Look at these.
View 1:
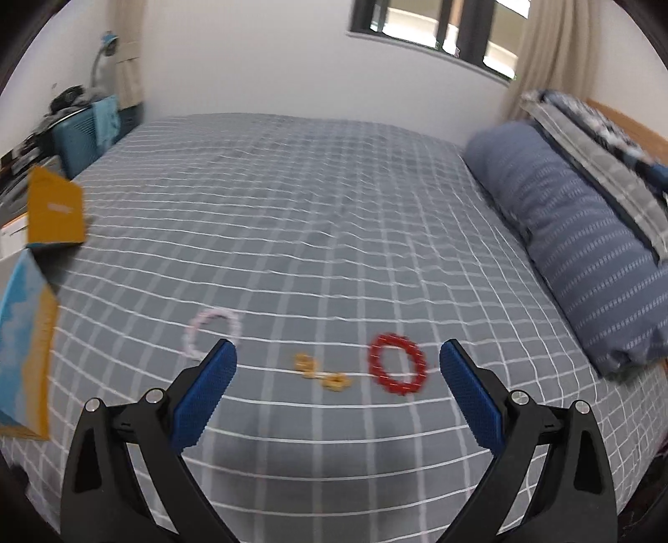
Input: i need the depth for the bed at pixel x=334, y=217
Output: 494 millimetres.
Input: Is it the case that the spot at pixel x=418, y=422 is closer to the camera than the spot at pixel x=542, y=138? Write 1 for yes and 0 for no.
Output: 1
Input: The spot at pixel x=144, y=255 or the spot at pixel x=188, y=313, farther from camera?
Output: The spot at pixel x=144, y=255.
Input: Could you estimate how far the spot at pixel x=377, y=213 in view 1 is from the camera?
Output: 534 millimetres.
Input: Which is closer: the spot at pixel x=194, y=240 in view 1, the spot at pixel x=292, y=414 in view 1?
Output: The spot at pixel x=292, y=414 in view 1.
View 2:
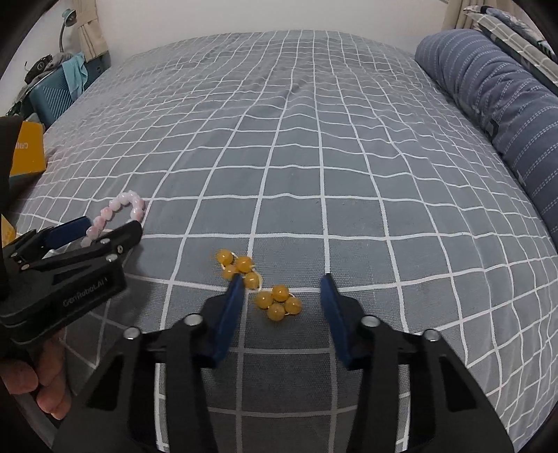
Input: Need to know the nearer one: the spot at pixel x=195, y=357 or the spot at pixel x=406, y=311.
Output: The spot at pixel x=195, y=357.
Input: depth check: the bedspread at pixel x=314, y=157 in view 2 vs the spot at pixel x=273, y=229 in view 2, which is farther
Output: The bedspread at pixel x=314, y=157 in view 2.
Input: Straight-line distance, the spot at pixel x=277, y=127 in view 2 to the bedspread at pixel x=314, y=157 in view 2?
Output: 75 millimetres.
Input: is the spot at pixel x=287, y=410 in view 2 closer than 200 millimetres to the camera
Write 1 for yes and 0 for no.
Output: 1
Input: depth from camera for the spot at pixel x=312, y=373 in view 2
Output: 95 millimetres.
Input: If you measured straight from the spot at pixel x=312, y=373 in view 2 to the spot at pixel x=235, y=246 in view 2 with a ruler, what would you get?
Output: 92 millimetres.
